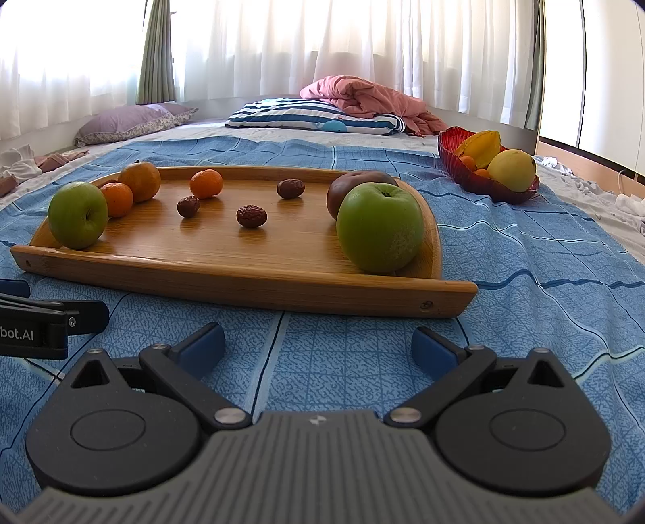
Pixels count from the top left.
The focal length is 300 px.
What's the camera depth reading for the spot at <211, 392>? -> 6.4 centimetres.
Can you tell me which is farther away, the spot at <458, 395> or the spot at <456, 77>? -> The spot at <456, 77>.
Depth to the spot at <297, 81>, please. -> 147.8 centimetres.
